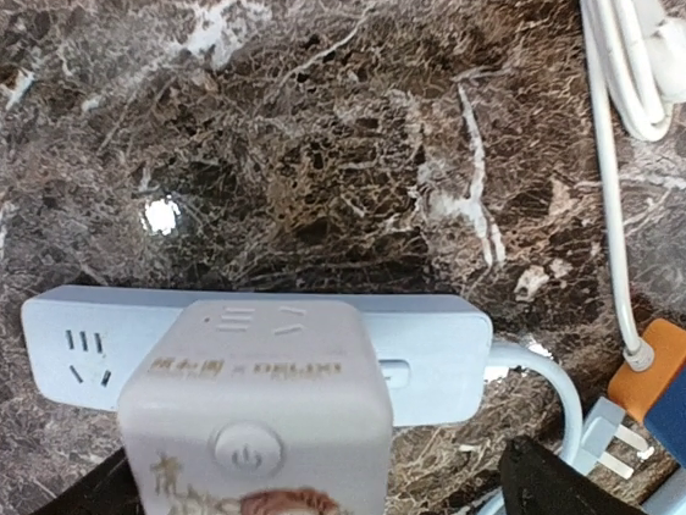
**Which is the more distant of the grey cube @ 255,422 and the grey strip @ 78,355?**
The grey strip.

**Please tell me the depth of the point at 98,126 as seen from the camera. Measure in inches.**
Roughly 5.5 inches.

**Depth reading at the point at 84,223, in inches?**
Roughly 5.8 inches.

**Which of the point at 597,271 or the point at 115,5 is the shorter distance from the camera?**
The point at 115,5.

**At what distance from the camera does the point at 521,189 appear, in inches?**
Roughly 6.1 inches.

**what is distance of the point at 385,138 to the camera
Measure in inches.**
Roughly 5.8 inches.

